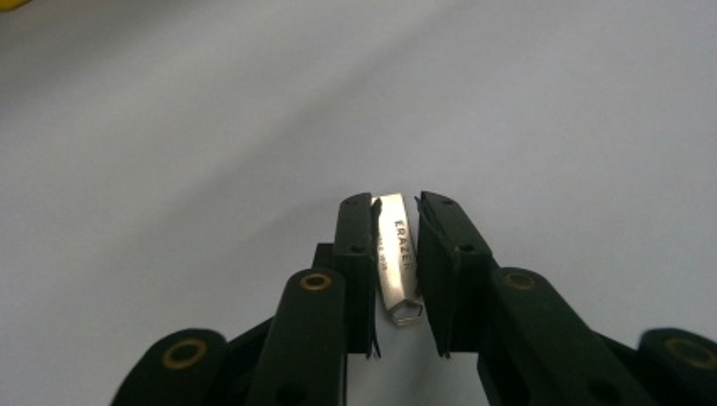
Question: Find the depth of the small flat metal strip @ (398, 254). In cm, please. Answer in a sentence.
Answer: The z-distance from the camera to the small flat metal strip @ (398, 254) is 9.4 cm.

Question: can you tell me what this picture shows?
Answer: a black two-fingered gripper is closing around a small shiny piece with dark lettering on it, over a plain pale grey surface.

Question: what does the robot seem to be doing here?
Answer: gripping a small metallic object

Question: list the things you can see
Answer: black gripper fingers, shiny metallic piece, pale surface, bit of yellow in the corner

